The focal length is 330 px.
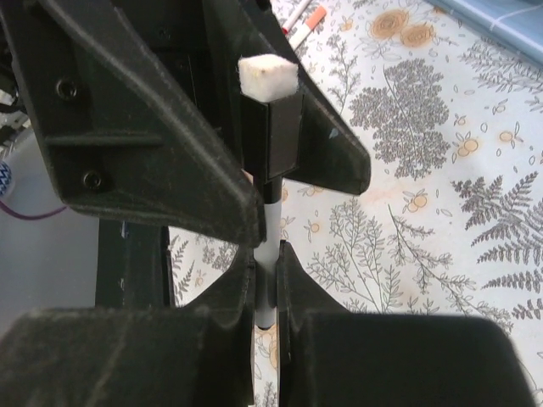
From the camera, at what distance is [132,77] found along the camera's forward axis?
84 mm

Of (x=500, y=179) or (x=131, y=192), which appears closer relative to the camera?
(x=131, y=192)

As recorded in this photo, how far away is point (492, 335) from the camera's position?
0.03 metres

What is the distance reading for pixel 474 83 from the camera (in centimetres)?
28.3

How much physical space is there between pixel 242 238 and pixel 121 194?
0.06 meters

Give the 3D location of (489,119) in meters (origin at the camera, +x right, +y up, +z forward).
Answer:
(0.175, 0.071, 0.266)

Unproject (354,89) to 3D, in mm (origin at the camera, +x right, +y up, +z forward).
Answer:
(86, 124, 349)

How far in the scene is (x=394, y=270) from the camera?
0.853 feet

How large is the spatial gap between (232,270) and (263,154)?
0.132ft

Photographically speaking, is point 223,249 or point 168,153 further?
point 223,249

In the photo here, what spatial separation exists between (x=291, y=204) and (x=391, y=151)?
106 millimetres

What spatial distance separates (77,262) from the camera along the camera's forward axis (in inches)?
19.58

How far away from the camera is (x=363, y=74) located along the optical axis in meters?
0.35

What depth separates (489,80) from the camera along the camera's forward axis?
27.8 centimetres

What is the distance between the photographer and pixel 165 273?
39.1cm

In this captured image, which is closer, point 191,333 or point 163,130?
point 191,333

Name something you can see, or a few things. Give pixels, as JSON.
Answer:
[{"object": "slim white-barrelled pen", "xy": [270, 222]}]

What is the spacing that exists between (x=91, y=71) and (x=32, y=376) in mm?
97
